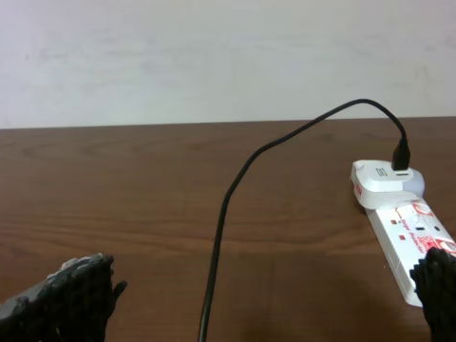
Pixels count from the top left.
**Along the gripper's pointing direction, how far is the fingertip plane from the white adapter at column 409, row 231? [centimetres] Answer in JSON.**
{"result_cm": 18.0}

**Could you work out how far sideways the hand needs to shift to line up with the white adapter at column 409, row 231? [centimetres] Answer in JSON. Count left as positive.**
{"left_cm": -14.8}

